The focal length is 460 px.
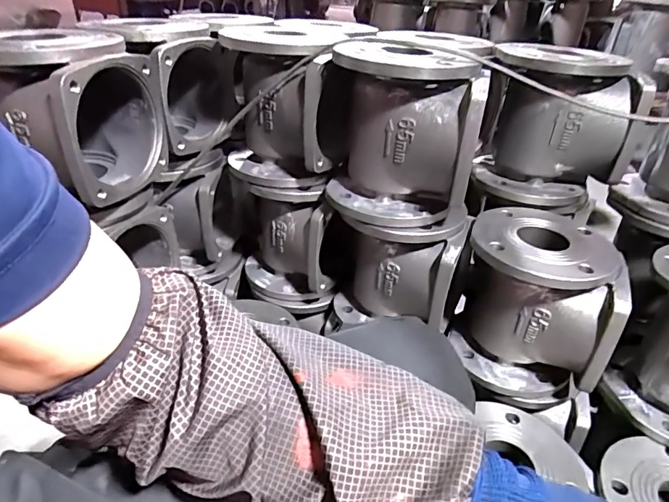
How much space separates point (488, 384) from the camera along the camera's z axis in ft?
2.033

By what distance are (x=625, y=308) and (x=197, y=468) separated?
0.483m

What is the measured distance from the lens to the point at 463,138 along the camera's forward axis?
517mm

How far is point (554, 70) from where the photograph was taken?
0.551 metres

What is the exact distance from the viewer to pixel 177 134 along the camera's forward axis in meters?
0.659

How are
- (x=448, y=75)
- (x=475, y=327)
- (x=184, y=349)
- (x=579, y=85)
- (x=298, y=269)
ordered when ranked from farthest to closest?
(x=298, y=269), (x=475, y=327), (x=579, y=85), (x=448, y=75), (x=184, y=349)

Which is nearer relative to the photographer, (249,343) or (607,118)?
(249,343)

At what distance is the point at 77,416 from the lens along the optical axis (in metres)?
0.221

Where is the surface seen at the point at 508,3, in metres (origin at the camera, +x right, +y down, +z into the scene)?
(0.535, -0.759, 1.406)

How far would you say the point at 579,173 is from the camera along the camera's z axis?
66.4 centimetres

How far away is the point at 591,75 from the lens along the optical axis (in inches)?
22.46

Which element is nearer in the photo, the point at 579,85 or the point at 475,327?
the point at 579,85

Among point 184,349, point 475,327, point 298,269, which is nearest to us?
point 184,349

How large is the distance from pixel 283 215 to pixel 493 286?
12.69 inches

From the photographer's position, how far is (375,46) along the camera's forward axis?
54.5 centimetres

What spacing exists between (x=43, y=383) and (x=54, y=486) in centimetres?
10.6

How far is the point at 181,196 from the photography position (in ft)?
2.497

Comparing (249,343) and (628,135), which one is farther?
(628,135)

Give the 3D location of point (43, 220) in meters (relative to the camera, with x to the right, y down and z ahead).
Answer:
(-0.112, -0.012, 0.182)

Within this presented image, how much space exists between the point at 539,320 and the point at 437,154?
0.790ft

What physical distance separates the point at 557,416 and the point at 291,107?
0.563 metres

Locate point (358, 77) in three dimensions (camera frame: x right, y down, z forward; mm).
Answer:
(28, -203, 538)

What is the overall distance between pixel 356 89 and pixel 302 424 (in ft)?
1.399
